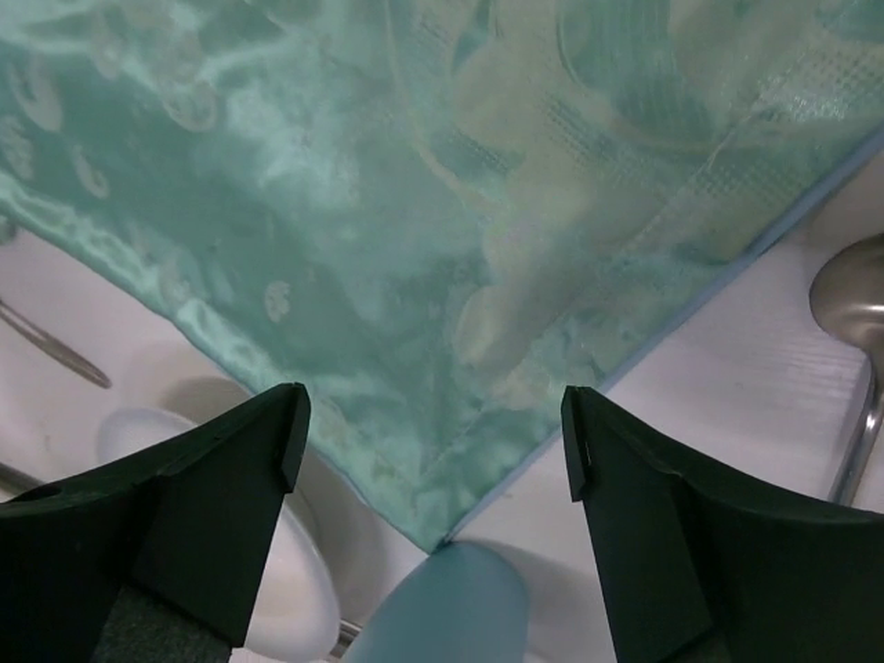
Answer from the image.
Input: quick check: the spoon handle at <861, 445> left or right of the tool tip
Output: Right.
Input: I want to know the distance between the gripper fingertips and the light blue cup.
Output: About 15.1 centimetres.
